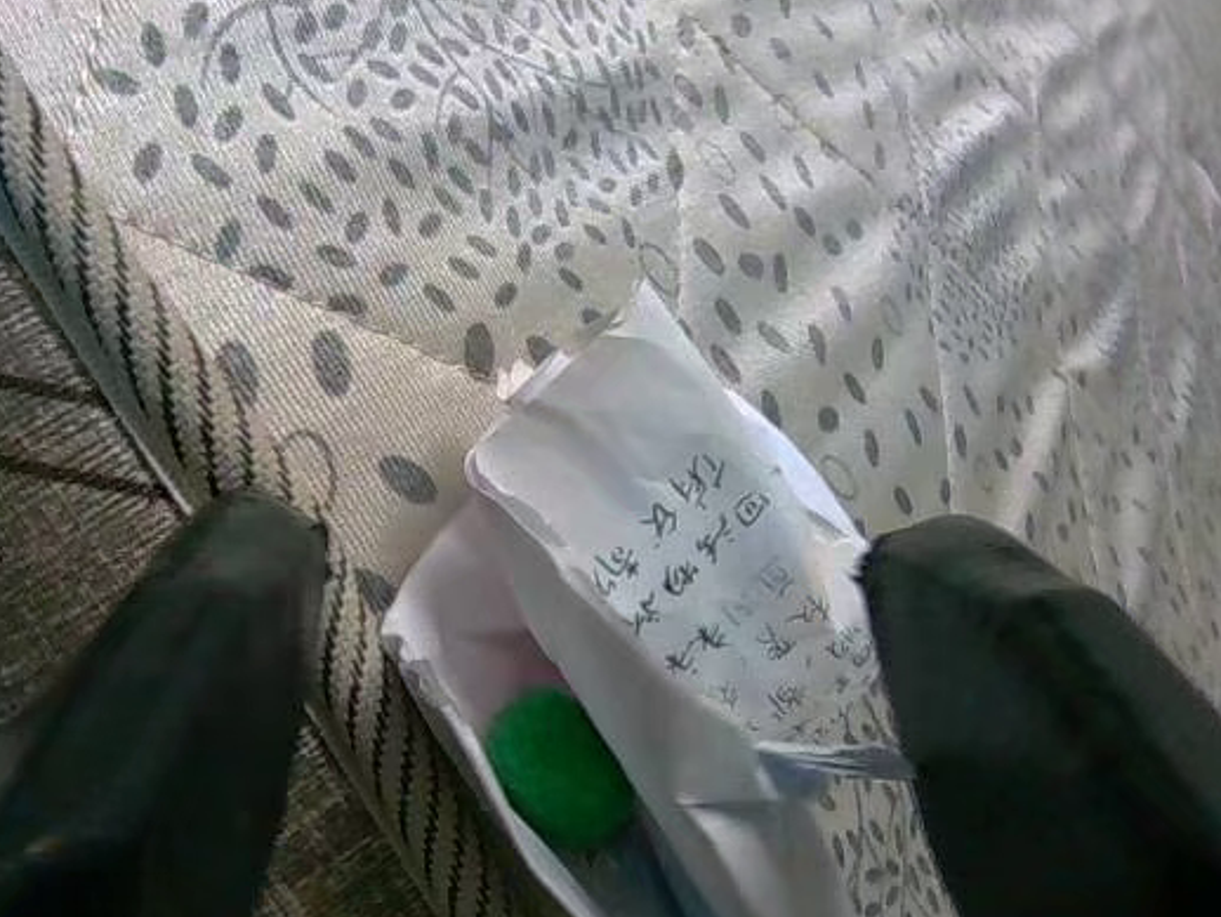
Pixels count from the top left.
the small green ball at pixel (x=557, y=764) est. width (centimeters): 1.2
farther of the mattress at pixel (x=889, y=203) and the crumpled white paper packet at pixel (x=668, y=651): mattress
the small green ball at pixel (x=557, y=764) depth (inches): 4.0
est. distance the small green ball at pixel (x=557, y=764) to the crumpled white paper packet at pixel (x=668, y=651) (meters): 0.017
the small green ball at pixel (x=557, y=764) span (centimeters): 1.8
